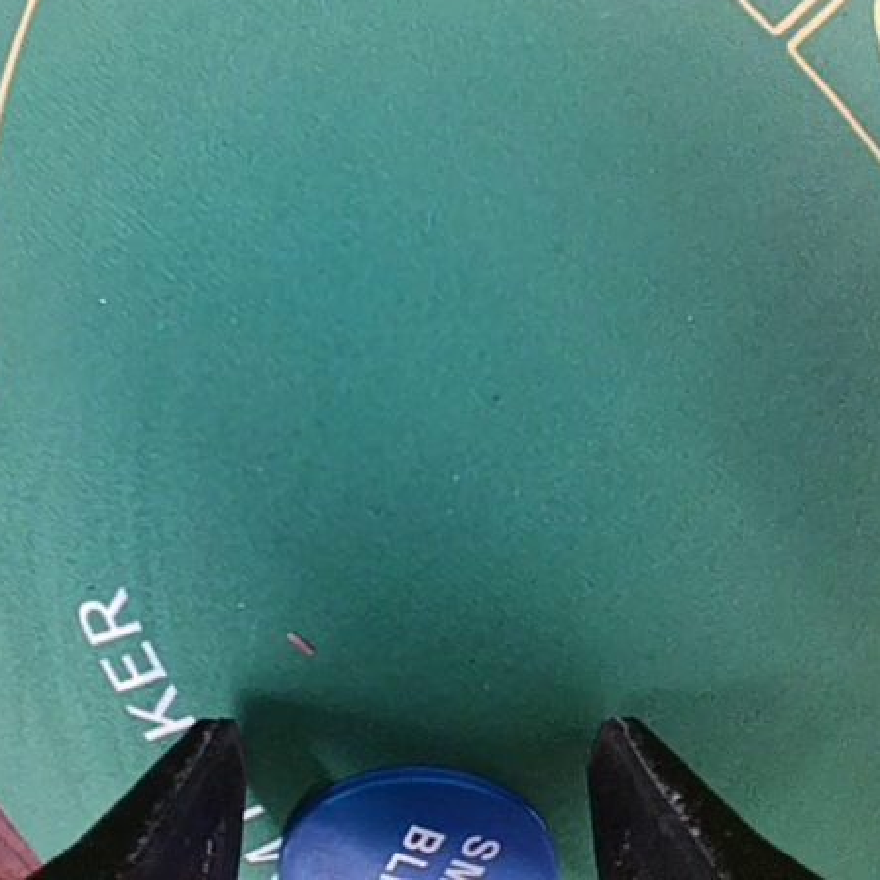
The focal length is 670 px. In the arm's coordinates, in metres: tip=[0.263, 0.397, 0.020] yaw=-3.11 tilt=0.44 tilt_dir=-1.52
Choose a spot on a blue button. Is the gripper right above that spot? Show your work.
Blue button: pixel (393, 822)
Spot straight below the gripper: (417, 748)
Gap right in the image ≈ -0.003 m
Gap up in the image ≈ -0.013 m
Image right, in the arm's axes = (cos(yaw), sin(yaw)) = (cos(-3.11), sin(-3.11)) = (-1.000, -0.032)
Image up, in the arm's axes = (-sin(yaw), cos(yaw)) = (0.032, -1.000)
Move = gap right × image right + gap up × image up = -0.003 × (-1.000, -0.032) + (-0.013) × (0.032, -1.000) = (0.003, 0.013) m
Goal = tip + move = (0.263, 0.397) + (0.003, 0.013) = (0.266, 0.410) m
Distance to move = √(0.003² + 0.013²) = 0.013 m
Lined up (within 0.02 m)? 0.013 < 0.02, so yes
